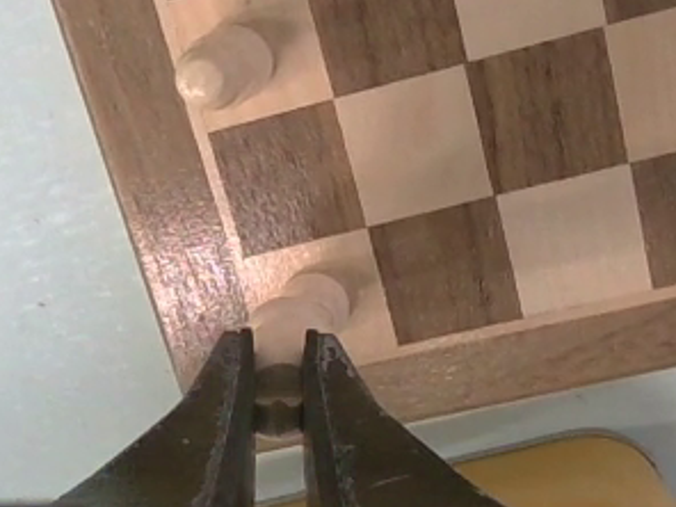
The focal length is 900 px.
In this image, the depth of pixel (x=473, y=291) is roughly 0.21 m.
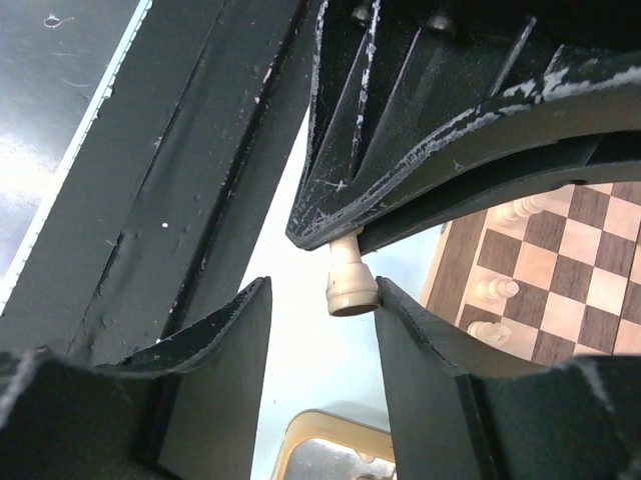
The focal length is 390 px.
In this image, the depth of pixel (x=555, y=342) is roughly 0.29 m.
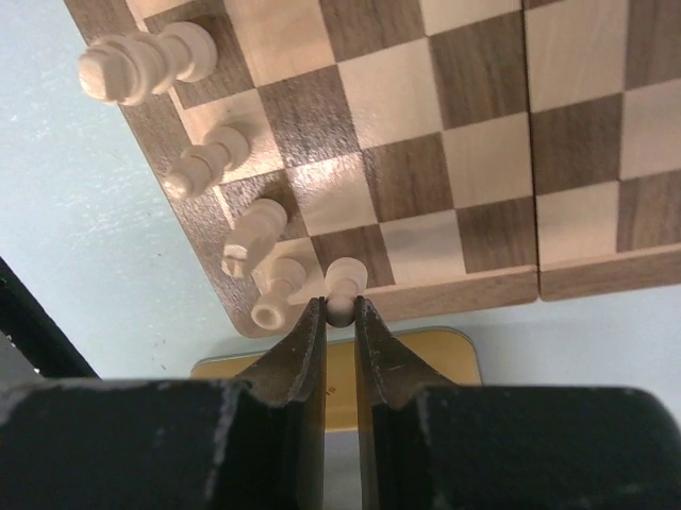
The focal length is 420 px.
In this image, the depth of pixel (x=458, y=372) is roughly 0.20 m.
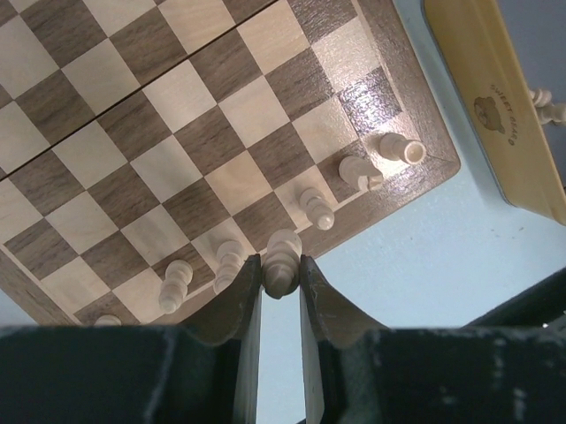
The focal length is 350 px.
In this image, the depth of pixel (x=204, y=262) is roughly 0.22 m.
